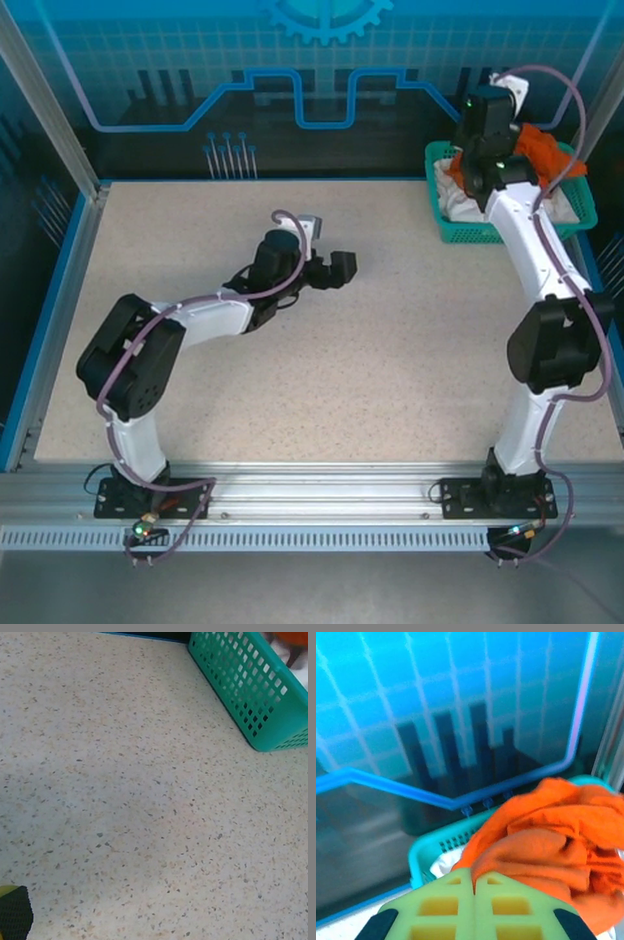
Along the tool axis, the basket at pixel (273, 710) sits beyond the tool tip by 27.5 centimetres.
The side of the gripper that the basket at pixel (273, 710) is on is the right.
